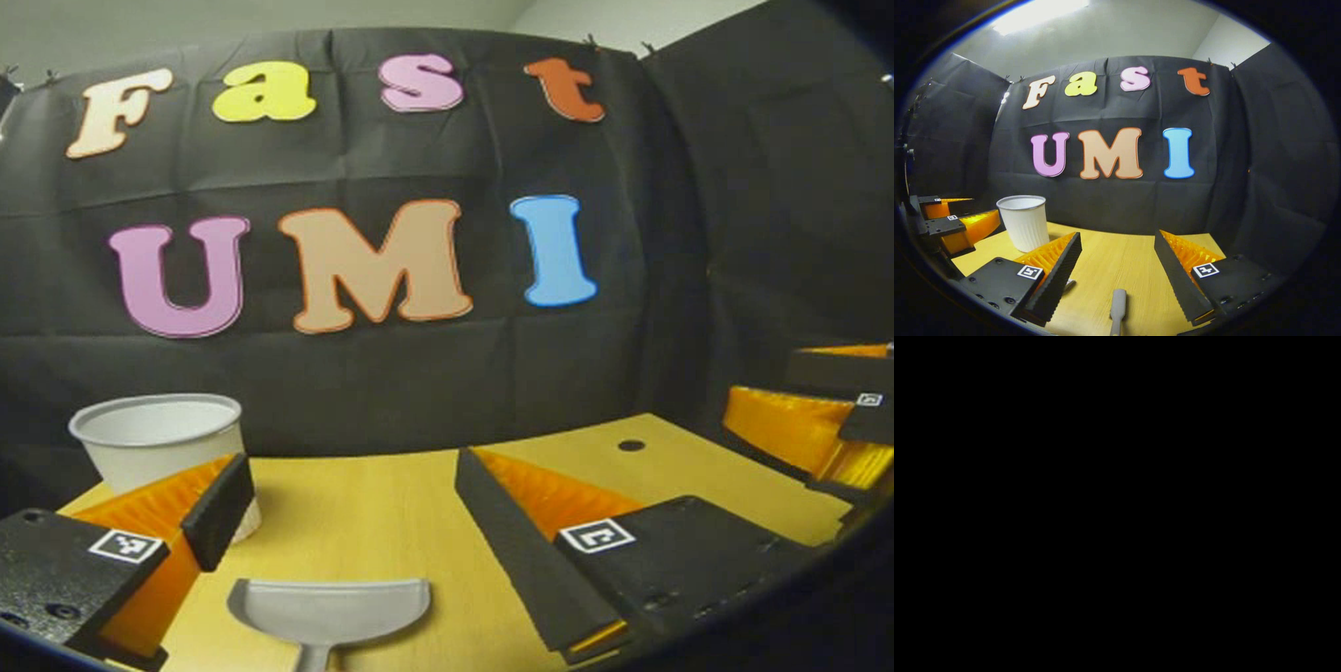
Operator: Can you tell how far point column 101, row 542 is from the camera in cm? Tell me briefly.
Robot: I'd say 5.1 centimetres.
Operator: Next, the distance between point column 627, row 521 and point column 169, row 515. (Unit: cm) Tell me briefly.
Robot: About 10.3 centimetres apart.
Operator: Give me the range from the camera to point column 628, row 544. (Unit: cm) Tell me briefly.
Robot: Its depth is about 6.8 centimetres.
Operator: Depth of point column 593, row 563 from the viewer in cm? Tell me briefly.
Robot: It's roughly 6.4 centimetres from the lens.
Operator: Not the pixel distance, the real one: how far is point column 628, row 544 from point column 113, row 511 in cm? Tell me briefly.
Robot: About 11.4 centimetres.
